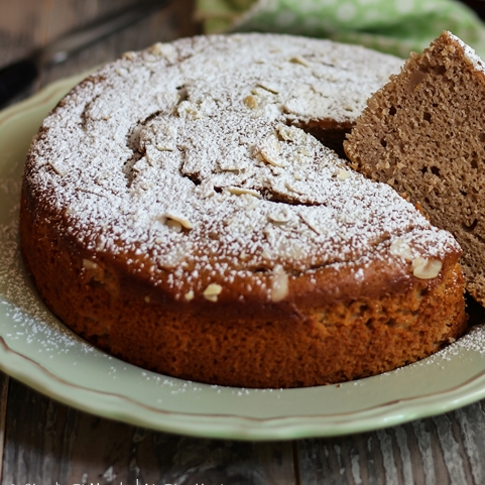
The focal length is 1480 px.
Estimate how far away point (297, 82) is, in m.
0.619
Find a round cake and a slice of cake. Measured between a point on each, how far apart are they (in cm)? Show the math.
Round cake: at (233, 219), depth ≈ 55.6 cm
Slice of cake: at (472, 170), depth ≈ 56.9 cm
Difference across the image ≈ 9.3 cm
Depth difference = 56.9 − 55.6 = 1.3 cm
Distance = √(difference across the image² + depth difference²) = √(9.3² + 1.3²) = 9.4 cm
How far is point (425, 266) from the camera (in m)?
0.550
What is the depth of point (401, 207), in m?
0.566
